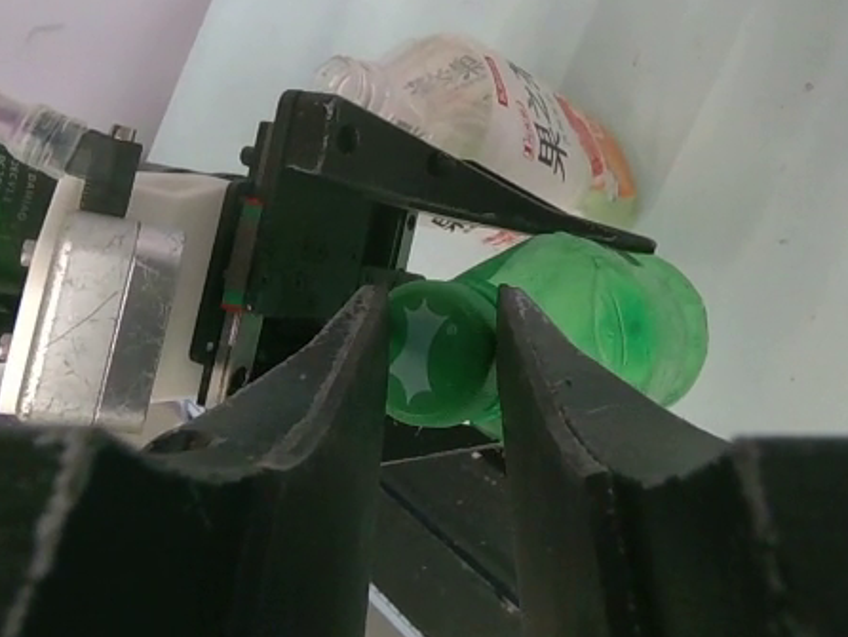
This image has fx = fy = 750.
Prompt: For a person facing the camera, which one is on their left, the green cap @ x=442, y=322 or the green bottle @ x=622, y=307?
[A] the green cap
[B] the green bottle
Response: [B] the green bottle

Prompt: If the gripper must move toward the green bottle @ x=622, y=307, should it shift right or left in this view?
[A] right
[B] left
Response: [A] right

